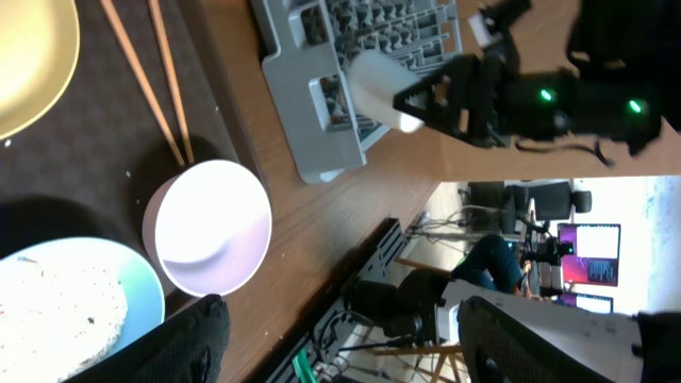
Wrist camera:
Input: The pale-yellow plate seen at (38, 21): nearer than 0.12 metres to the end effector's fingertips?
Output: nope
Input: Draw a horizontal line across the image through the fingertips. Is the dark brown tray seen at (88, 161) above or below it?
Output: above
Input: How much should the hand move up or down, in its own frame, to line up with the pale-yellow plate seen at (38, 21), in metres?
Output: up: 0.074 metres
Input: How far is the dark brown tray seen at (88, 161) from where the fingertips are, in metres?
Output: 0.259 metres
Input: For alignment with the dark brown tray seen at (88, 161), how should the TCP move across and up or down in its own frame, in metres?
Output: left: 0.192 metres, down: 0.020 metres
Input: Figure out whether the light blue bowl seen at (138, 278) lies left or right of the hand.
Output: left
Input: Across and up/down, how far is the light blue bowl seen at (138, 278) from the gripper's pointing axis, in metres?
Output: left: 0.153 metres, down: 0.099 metres
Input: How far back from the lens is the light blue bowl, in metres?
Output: 0.258 metres
